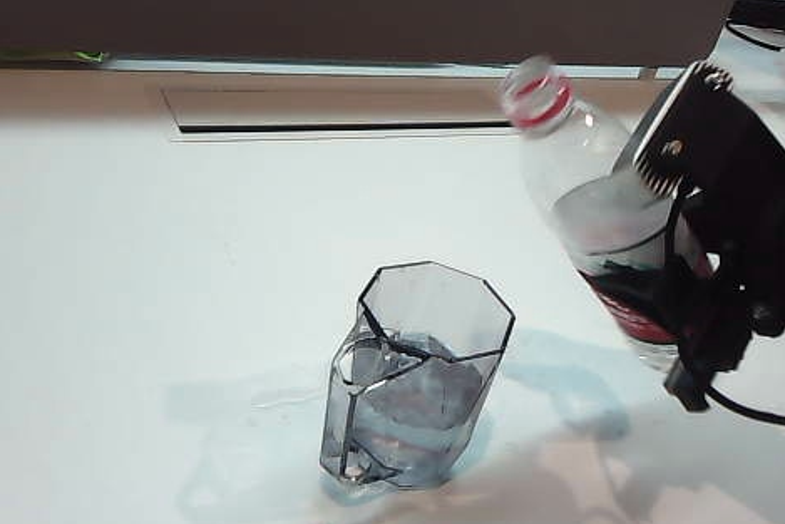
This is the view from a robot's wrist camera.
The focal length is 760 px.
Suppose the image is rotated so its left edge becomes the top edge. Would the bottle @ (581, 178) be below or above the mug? below
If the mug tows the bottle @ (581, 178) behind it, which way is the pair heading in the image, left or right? left
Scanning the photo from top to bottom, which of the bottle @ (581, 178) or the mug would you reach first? the bottle
